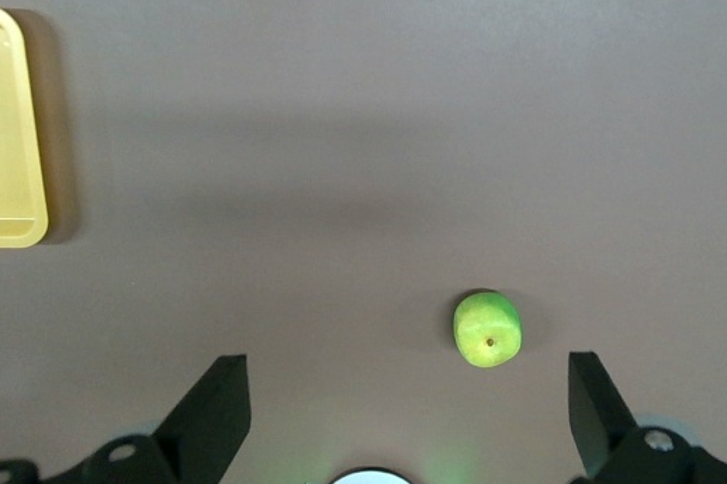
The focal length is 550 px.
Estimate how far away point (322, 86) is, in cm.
60.3
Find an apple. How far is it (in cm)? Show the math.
Pixel: (487, 318)
Edge pixels: (487, 291), (487, 366)
Apparent size = 366 - 291 = 75 px
True size: about 8.2 cm
Depth = focal length * true size / apparent size = 550 * 8.2 / 75 = 60.1 cm
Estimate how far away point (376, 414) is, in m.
0.70
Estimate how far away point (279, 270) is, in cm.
65.1
